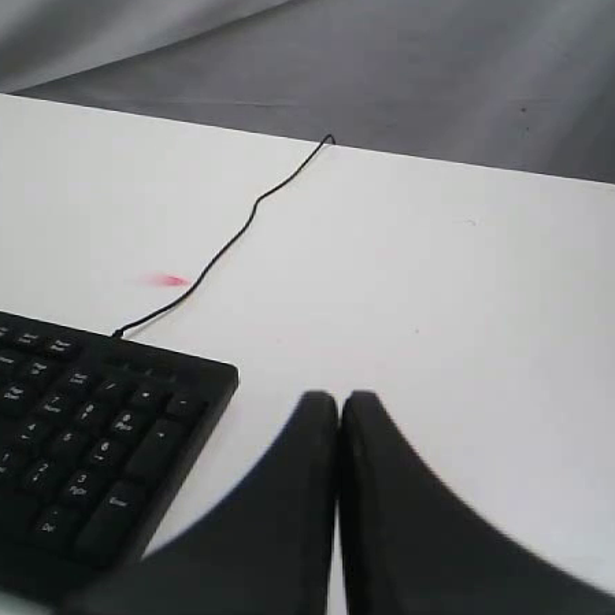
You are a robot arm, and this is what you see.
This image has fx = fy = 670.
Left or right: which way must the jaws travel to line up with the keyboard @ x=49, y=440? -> Going by the photo, left.
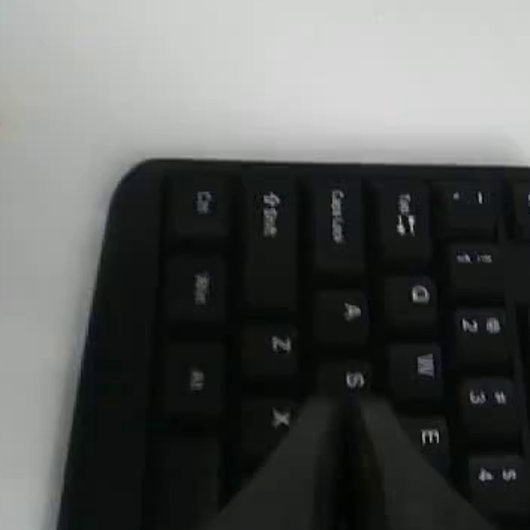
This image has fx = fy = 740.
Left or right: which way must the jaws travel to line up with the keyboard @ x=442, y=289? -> Going by the photo, right.
